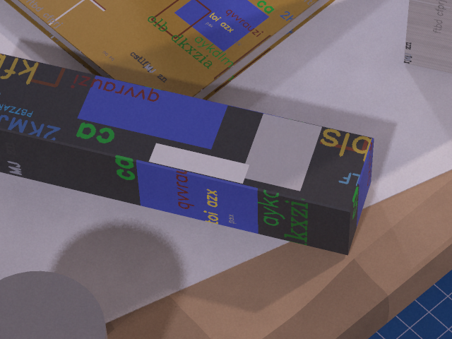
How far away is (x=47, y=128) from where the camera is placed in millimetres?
871

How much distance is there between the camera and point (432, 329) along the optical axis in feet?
6.144

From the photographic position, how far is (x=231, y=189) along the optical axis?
0.855 m

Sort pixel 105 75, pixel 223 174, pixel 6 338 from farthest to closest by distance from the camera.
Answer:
pixel 105 75
pixel 223 174
pixel 6 338

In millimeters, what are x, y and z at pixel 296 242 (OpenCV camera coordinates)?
(33, 34, 874)

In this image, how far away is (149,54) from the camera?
929 mm

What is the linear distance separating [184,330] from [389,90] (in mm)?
169

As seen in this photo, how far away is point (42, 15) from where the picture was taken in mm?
945

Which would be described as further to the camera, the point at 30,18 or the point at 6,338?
the point at 30,18

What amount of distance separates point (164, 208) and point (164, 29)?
10.3cm

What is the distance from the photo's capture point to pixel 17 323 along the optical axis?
754mm

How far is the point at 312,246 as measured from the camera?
87.2 cm

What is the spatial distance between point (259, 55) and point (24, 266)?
165 mm

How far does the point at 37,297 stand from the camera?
0.761 m

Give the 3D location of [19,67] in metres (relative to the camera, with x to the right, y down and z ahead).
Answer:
(-0.098, -0.049, 0.893)

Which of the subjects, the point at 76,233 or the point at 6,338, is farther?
the point at 76,233

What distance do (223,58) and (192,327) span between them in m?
0.147

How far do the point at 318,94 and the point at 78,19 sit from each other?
0.127 meters

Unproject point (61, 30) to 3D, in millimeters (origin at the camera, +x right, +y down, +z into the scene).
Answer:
(-82, -69, 939)

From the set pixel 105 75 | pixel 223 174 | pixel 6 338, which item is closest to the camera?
pixel 6 338

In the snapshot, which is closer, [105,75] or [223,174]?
[223,174]

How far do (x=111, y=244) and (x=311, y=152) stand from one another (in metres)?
0.103

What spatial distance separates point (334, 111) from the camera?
3.018 ft
